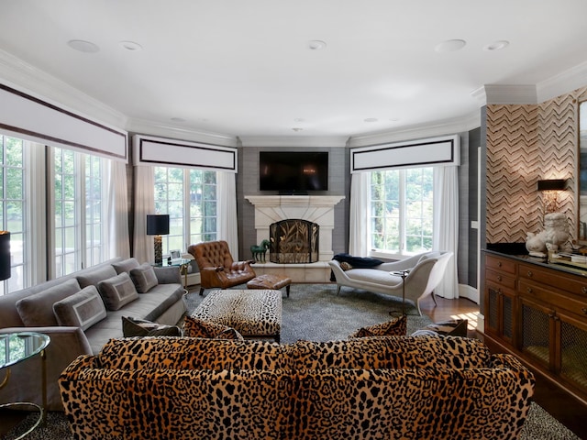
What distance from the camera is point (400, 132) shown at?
5820 millimetres

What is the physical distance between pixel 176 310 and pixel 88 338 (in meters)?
1.41

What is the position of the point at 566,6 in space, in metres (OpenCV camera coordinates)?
(1.70, -1.33, 2.15)

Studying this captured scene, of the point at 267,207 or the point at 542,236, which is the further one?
the point at 267,207

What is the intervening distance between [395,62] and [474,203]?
282 centimetres

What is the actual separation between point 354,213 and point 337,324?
283 centimetres

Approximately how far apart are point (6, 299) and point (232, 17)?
2.56m

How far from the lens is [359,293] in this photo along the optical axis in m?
5.34

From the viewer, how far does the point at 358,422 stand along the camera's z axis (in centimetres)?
128

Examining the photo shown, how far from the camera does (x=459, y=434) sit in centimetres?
130

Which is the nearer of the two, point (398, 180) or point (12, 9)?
point (12, 9)

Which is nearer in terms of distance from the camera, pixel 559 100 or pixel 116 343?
pixel 116 343

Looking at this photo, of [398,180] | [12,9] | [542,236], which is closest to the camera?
[12,9]

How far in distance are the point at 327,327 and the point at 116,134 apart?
373 cm

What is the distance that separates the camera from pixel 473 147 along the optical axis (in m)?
4.96

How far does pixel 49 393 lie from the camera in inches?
90.0

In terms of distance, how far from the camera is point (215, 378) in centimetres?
127

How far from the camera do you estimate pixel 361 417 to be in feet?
4.17

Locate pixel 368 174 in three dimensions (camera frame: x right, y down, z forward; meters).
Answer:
(1.38, -0.84, 6.39)

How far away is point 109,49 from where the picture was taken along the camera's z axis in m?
2.78

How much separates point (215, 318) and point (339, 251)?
377cm

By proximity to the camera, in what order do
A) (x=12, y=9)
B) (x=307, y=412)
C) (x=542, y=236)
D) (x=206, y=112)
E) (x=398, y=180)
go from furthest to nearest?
(x=398, y=180) > (x=206, y=112) > (x=542, y=236) > (x=12, y=9) > (x=307, y=412)

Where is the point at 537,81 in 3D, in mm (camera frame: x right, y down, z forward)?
(2436, -1390, 3455)
